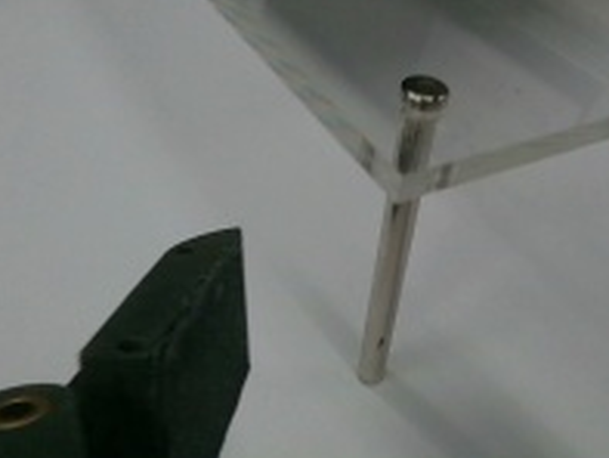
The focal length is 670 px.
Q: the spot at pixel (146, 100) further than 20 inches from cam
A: No
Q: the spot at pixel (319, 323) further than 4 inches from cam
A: Yes
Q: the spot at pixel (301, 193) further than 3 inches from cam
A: Yes
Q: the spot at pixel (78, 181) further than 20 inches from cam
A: No
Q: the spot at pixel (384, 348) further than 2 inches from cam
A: Yes
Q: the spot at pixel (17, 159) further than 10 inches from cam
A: No
